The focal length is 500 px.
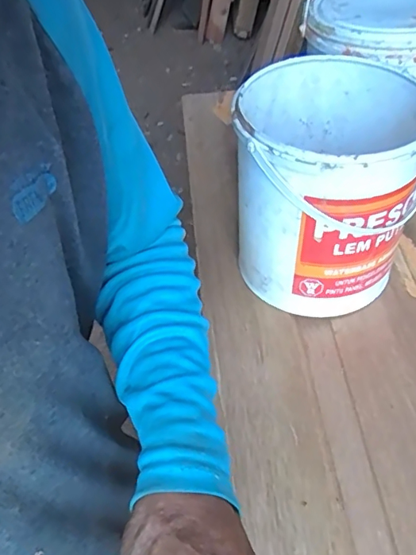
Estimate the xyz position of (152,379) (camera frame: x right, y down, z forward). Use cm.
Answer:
(-3.5, 6.6, 31.5)

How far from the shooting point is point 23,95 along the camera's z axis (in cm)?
23.2

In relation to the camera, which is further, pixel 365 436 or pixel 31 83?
pixel 365 436

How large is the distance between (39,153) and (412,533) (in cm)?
37.4

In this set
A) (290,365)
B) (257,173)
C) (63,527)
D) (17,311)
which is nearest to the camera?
(17,311)

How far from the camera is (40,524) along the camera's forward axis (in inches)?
10.20

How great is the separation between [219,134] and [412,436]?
54.0 centimetres

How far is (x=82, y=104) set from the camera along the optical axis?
268 mm

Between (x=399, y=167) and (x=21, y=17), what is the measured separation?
292 mm

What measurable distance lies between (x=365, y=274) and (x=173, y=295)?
0.219 meters

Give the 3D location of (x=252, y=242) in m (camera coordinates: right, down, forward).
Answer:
(0.046, -0.033, 0.513)

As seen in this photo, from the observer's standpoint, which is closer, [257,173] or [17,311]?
[17,311]

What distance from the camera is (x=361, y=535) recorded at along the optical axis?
375 mm

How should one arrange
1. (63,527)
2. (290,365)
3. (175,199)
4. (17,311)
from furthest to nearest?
(290,365), (175,199), (63,527), (17,311)

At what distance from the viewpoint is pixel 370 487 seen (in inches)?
15.70

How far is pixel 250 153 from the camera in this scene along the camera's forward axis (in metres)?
0.425

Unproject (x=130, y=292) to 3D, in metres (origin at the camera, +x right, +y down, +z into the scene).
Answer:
(-0.055, 0.012, 0.361)

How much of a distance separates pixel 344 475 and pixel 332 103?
1.230ft

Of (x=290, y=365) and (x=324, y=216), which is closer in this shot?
(x=324, y=216)

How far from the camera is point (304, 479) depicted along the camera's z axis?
403 millimetres

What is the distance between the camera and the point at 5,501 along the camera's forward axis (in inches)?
9.23

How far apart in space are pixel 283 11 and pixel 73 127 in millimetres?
2530

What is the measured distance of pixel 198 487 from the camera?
26.1 cm
